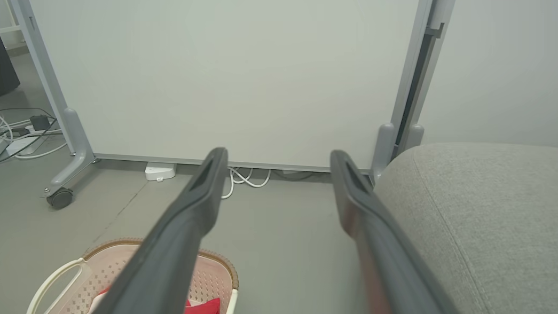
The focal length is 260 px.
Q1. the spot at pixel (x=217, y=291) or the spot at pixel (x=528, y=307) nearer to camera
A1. spot at pixel (x=528, y=307)

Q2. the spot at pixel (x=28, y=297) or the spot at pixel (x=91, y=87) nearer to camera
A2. spot at pixel (x=28, y=297)

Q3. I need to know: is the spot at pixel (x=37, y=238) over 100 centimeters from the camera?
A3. no

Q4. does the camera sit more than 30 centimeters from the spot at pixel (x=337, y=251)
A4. yes

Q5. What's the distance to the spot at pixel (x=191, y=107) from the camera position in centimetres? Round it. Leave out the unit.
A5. 75

